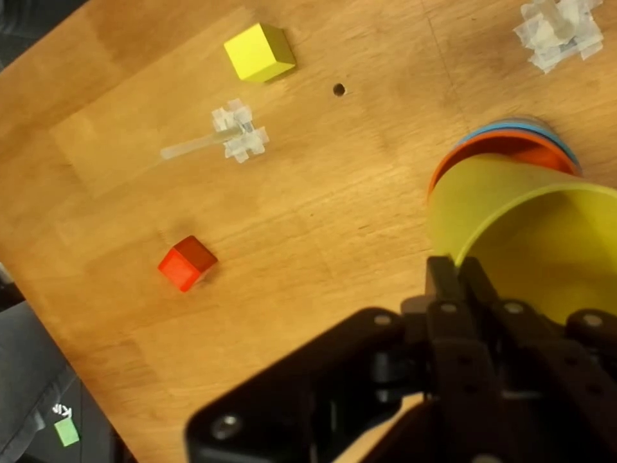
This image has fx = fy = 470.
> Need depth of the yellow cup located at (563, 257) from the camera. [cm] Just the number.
21.8
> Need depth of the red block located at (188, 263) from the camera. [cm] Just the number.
44.3
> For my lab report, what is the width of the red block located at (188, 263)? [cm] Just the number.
4.7
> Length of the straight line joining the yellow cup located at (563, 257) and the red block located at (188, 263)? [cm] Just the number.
34.3
